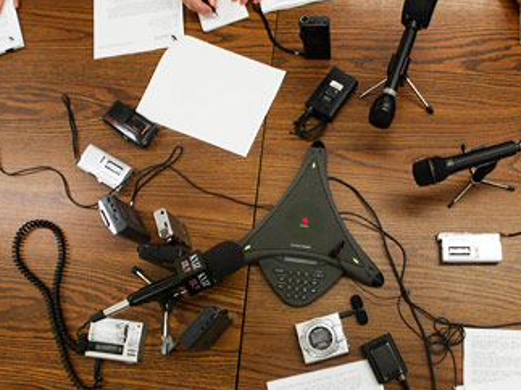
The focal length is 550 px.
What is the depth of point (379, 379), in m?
0.942
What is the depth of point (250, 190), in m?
1.062
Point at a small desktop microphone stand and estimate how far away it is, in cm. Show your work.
Pixel: (405, 82)
Opposite edges: (383, 78), (433, 107)
Span in pixels = sqrt((433 - 383)^2 + (107 - 78)^2) = 58 px
Real span ≈ 11.3 cm
Depth = focal length * real span / span in pixels = 550 * 11.3 / 58 = 107.2 cm
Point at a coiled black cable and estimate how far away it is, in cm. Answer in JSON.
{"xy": [55, 302], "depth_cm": 102.1}
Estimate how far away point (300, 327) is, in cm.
97.0
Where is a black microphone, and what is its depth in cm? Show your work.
Pixel: (186, 277)
Opposite edges: (91, 321), (241, 252)
Span in pixels = sqrt((241 - 91)^2 + (321 - 252)^2) = 165 px
Real span ≈ 27.2 cm
Depth = focal length * real span / span in pixels = 550 * 27.2 / 165 = 90.7 cm
